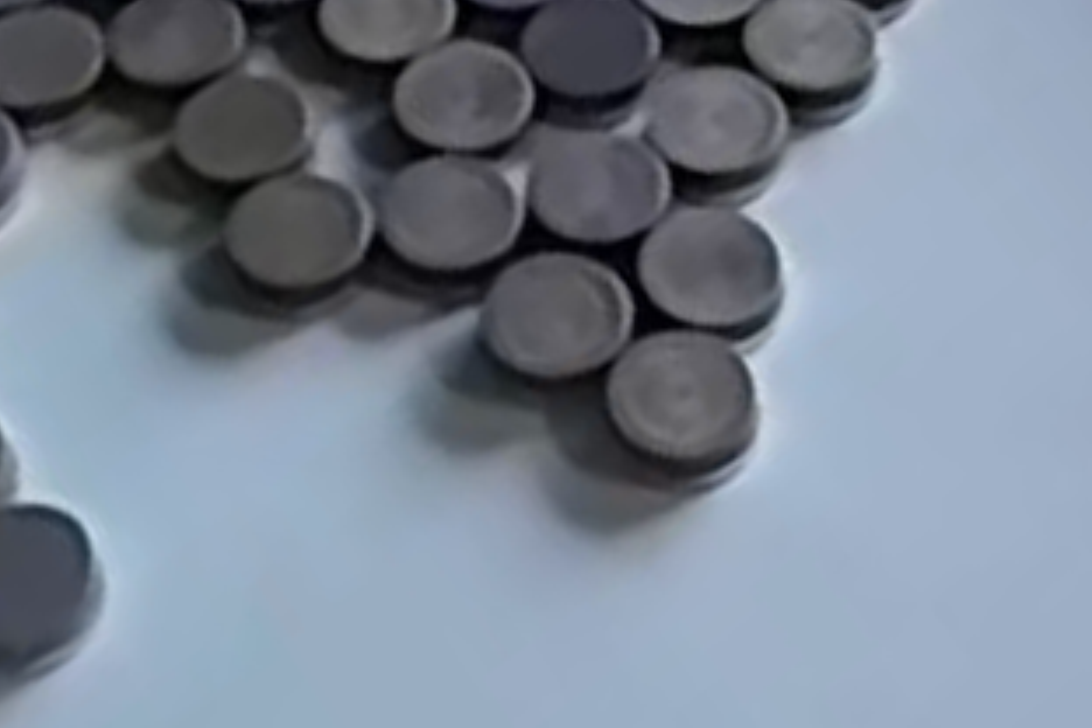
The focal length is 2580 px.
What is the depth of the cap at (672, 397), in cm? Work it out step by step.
Endpoints: (603, 407), (761, 407)
Actual size ≈ 3.5 cm
Apparent size = 761 - 603 = 158 px
Distance from the camera = focal length × actual size / apparent size = 2580 × 3.5 / 158 = 57.2 cm
